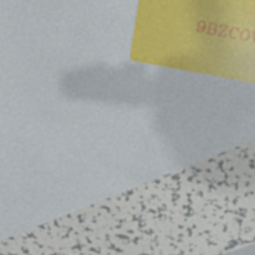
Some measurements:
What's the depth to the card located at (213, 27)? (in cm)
Around 28.7 cm.
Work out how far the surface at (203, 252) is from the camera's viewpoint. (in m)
Around 0.377 m.
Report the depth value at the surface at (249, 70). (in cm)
Around 29.8 cm.
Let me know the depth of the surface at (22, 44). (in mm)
Around 306 mm.
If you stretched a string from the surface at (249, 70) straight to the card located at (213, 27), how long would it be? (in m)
Around 0.033 m.
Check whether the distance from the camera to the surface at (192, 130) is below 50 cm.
Yes.
